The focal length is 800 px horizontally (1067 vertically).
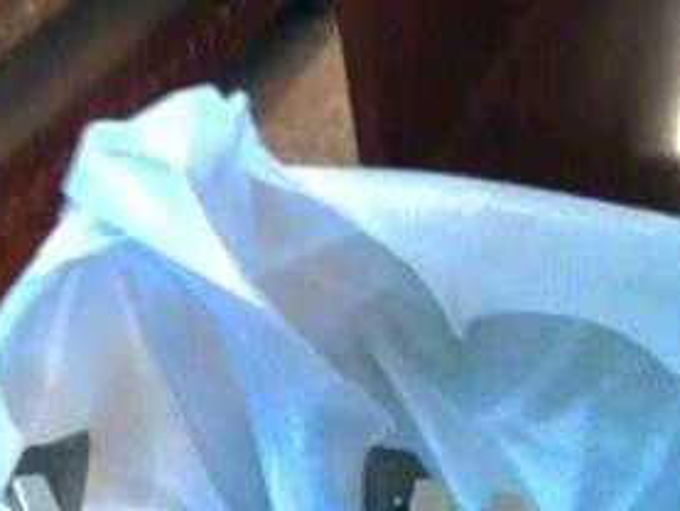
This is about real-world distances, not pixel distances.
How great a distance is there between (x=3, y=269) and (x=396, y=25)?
42.1 centimetres

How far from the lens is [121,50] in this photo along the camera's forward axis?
3.030ft

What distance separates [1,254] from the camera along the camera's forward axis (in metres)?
0.769

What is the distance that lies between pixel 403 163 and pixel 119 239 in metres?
0.554

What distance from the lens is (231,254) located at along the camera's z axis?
0.659 ft

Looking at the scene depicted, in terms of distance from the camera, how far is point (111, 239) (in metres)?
0.201

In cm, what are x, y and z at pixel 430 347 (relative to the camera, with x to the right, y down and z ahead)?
(2.3, 1.8, 22.1)

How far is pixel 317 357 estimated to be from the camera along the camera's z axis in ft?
0.672

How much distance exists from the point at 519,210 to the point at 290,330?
0.223ft

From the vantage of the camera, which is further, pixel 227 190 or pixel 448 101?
pixel 448 101

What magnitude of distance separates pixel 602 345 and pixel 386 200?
6.1cm

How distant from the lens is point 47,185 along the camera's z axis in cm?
81.6

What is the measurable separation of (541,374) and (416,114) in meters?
0.542

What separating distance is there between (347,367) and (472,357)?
1.34 inches

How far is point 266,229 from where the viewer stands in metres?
0.209

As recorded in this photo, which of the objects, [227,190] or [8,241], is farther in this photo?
[8,241]

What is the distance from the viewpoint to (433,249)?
0.720 ft

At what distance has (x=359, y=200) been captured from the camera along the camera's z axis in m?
0.220

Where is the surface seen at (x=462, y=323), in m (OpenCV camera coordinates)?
(0.031, 0.013, 0.221)

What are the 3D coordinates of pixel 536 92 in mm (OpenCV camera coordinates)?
(192, -125, 860)
